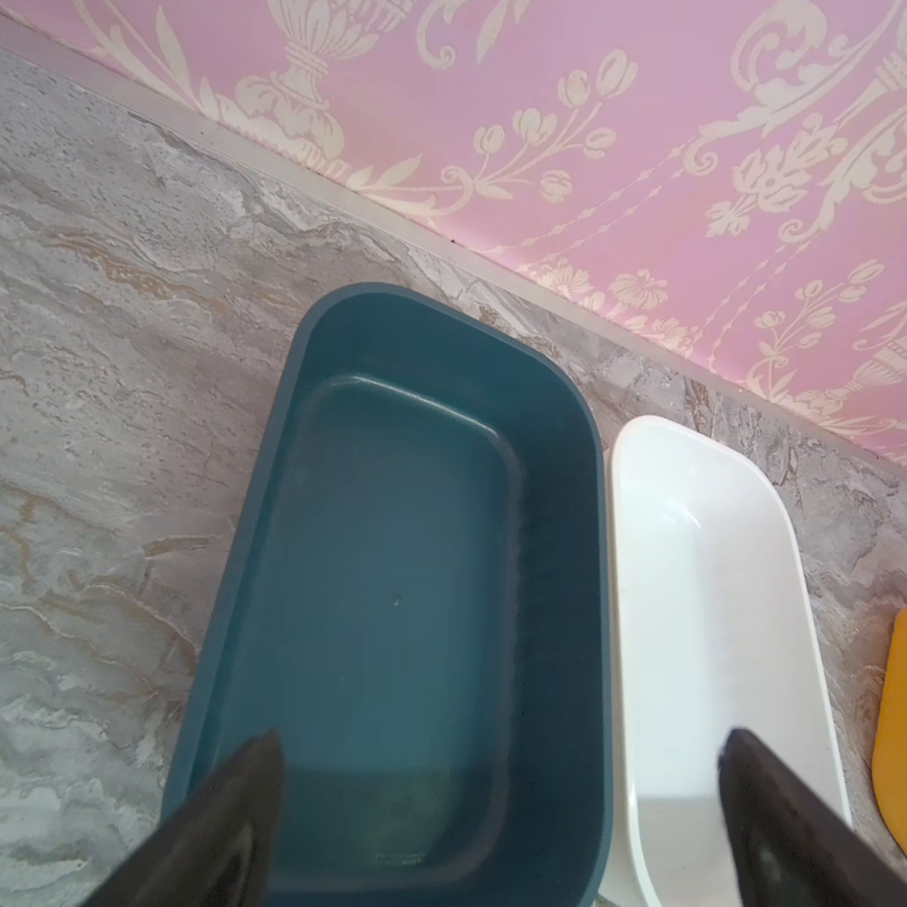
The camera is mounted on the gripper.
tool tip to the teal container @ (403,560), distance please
7.6 in

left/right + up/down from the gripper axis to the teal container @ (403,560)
left 1.9 in, then down 3.4 in

